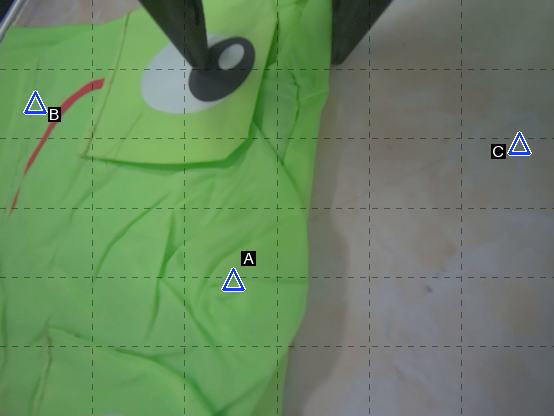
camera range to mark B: 12.7 centimeters
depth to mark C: 7.2 centimeters
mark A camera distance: 7.4 centimeters
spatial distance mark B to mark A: 15.9 centimeters
